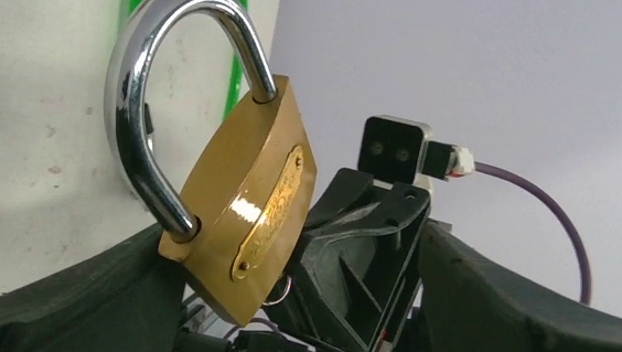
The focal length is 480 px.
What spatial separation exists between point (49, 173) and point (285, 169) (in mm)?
190

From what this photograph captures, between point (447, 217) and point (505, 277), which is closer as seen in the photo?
point (505, 277)

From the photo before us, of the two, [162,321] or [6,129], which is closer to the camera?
[162,321]

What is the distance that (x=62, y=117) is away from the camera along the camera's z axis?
0.892 ft

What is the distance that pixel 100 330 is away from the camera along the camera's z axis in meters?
0.09

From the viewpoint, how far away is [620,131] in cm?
81.2

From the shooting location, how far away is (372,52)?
0.82 metres

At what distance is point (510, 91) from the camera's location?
0.81m

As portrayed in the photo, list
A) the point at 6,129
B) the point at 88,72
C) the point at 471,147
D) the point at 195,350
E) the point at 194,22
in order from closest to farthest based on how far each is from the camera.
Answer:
the point at 6,129
the point at 88,72
the point at 194,22
the point at 195,350
the point at 471,147

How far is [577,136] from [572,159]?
0.04 metres

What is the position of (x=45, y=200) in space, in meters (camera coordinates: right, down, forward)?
(-0.150, 0.014, 0.271)

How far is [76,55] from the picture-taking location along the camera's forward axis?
27.4 centimetres

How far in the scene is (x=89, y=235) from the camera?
0.33m

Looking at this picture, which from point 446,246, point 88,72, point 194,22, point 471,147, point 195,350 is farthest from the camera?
point 471,147

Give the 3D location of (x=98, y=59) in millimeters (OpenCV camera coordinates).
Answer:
(-132, -73, 297)

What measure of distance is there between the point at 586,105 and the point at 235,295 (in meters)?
0.85

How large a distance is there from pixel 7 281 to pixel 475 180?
717 mm

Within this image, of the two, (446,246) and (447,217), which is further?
(447,217)

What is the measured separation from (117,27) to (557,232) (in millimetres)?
798

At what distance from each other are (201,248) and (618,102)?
2.943 feet

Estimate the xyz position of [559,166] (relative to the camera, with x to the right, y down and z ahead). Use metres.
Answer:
(0.433, -0.017, 0.822)

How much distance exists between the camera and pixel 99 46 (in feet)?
0.97

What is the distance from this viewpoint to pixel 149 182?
100mm
